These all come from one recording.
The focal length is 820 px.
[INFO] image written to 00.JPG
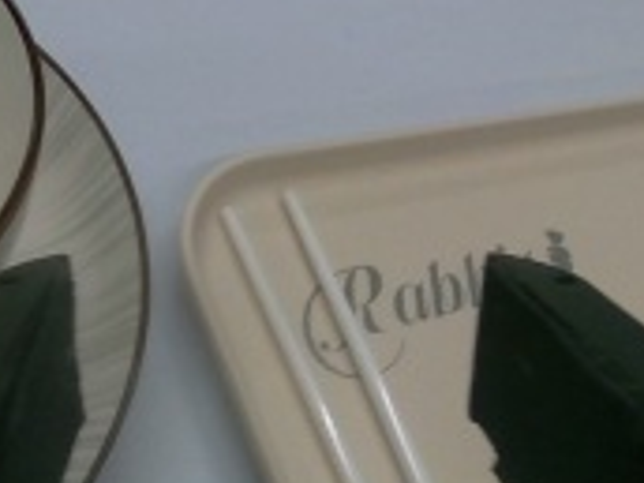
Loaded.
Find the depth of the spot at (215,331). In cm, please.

19.4

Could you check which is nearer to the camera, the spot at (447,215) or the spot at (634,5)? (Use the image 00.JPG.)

spot at (447,215)

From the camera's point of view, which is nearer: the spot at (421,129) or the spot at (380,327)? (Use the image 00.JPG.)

spot at (380,327)

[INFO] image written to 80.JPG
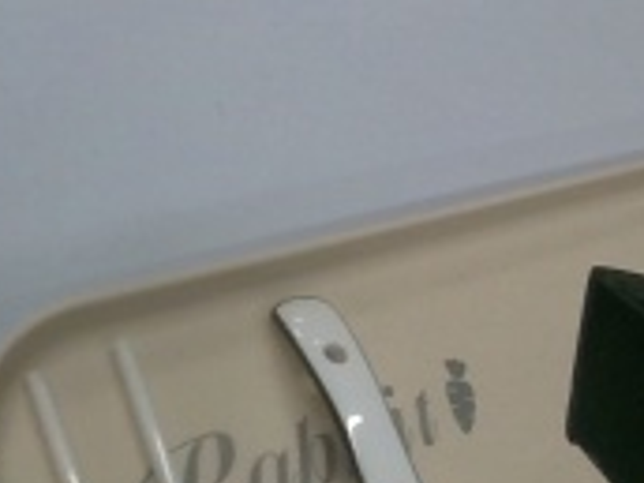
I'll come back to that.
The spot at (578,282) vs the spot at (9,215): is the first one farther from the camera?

yep

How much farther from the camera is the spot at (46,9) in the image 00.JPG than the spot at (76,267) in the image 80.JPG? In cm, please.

5.4

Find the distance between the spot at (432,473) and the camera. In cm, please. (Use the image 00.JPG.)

20.9

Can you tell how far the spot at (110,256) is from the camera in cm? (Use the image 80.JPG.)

20.0

